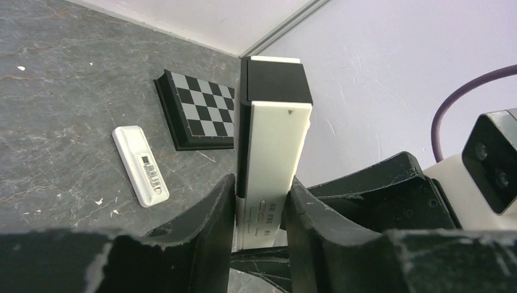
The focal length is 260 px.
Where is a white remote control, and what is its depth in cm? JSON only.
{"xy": [142, 170], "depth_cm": 39.7}
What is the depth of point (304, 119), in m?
0.087
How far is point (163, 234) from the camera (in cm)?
7.1
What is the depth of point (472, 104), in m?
0.656
